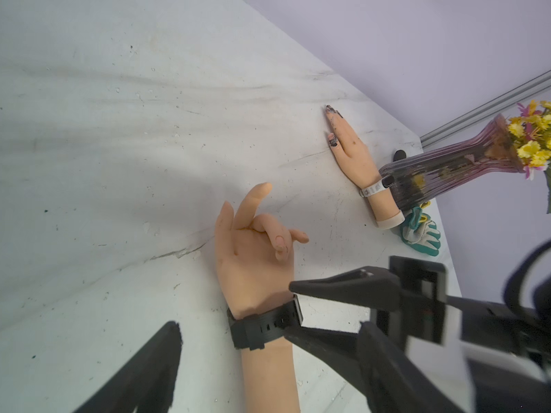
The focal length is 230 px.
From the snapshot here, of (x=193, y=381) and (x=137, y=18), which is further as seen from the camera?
(x=137, y=18)

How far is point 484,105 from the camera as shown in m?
0.70

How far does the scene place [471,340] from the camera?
0.504 feet

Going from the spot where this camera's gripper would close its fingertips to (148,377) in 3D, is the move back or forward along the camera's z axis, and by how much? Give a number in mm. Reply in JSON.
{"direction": "back", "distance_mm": 25}

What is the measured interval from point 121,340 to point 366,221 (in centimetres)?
41.3

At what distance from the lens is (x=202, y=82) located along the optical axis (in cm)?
31.4

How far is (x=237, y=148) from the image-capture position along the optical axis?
317 mm

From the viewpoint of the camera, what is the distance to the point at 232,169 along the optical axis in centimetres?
30.4

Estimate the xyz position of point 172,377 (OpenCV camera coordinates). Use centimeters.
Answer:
(-3.9, 6.0, 8.7)

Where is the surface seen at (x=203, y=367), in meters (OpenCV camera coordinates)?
(-0.068, 0.142, 0.220)

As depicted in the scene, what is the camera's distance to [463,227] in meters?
0.71

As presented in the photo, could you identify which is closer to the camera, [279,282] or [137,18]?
[279,282]

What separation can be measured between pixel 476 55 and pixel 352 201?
19.01 inches

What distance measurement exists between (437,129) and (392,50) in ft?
1.25

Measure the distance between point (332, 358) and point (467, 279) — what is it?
729mm

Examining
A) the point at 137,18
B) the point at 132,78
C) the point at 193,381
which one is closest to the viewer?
the point at 193,381

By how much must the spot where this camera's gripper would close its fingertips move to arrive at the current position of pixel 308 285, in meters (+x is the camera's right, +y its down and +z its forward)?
(0.027, 0.008, 0.087)

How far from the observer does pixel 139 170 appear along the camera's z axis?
23.6cm

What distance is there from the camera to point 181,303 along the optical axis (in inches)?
8.82

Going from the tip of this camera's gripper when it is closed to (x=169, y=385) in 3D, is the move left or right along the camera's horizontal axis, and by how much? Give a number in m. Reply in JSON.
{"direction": "left", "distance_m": 0.037}

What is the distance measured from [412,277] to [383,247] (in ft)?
1.06

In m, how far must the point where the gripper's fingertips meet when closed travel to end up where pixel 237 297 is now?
0.12

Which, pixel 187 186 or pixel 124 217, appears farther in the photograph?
pixel 187 186

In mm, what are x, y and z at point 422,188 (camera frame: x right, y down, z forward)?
(291, -35, 464)

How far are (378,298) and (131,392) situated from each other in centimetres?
14.6

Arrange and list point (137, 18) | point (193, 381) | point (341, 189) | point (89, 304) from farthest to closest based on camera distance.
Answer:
point (341, 189) > point (137, 18) > point (193, 381) > point (89, 304)

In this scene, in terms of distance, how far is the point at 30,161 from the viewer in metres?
0.19
